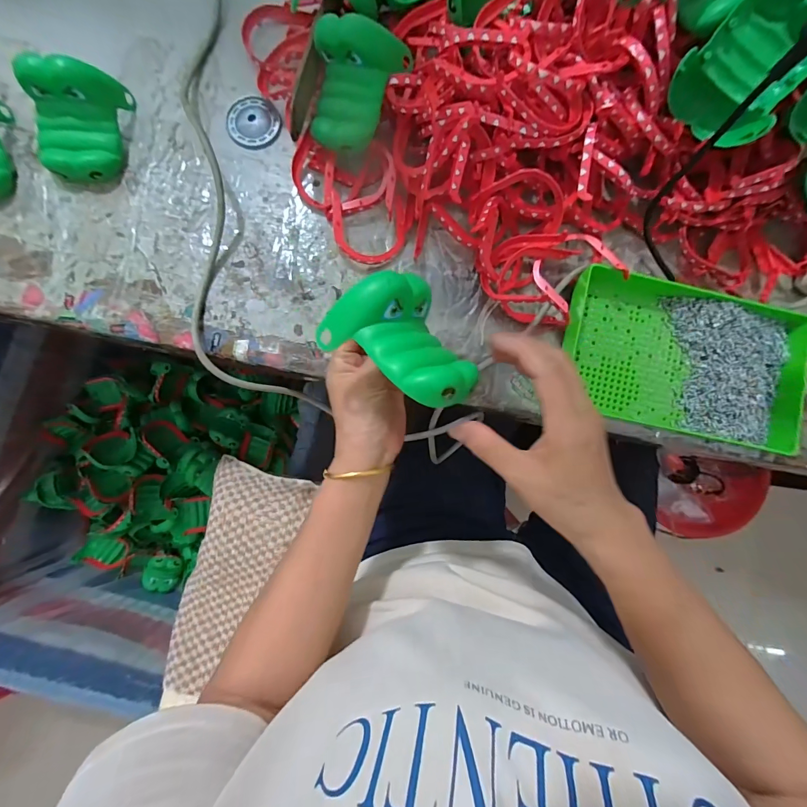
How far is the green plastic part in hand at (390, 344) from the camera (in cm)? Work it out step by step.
Opposite edges: (333, 304), (477, 383)
Actual size: about 11.0 cm
Size in pixels = sqrt((477 - 333)^2 + (383 - 304)^2) = 164 px
Focal length: about 370 px
Distance from the camera = focal length * actual size / size in pixels = 370 * 11.0 / 164 = 24.8 cm
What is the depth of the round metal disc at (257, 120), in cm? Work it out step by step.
Opposite edges: (225, 123), (282, 123)
Actual size: about 6.0 cm
Size in pixels = 282 - 225 = 57 px
Distance from the camera = focal length * actual size / size in pixels = 370 * 6.0 / 57 = 38.9 cm
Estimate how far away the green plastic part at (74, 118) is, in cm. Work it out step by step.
Opposite edges: (74, 57), (74, 183)
Actual size: about 11.8 cm
Size in pixels = 183 - 57 = 126 px
Distance from the camera = focal length * actual size / size in pixels = 370 * 11.8 / 126 = 34.7 cm
